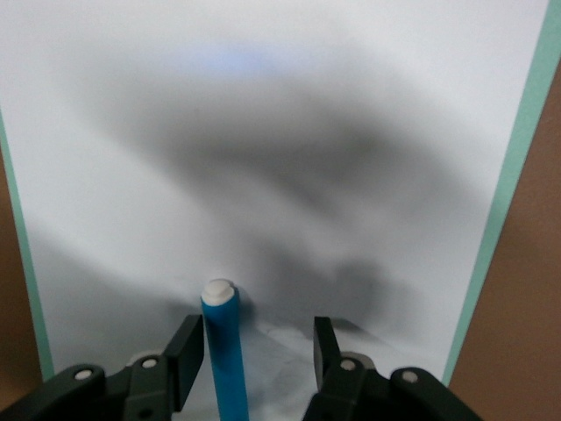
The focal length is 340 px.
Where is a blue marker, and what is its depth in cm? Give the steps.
Location: (221, 298)
Opposite edges: (211, 352), (240, 349)
Size in pixels = √((240 - 211)² + (352 - 349)²) = 29 px
Physical size ≈ 1.4 cm
Depth = focal length · physical size / size in pixels = 340 · 1.4 / 29 = 16.4 cm
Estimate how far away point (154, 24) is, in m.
0.13
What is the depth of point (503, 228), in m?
0.14
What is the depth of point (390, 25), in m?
0.12
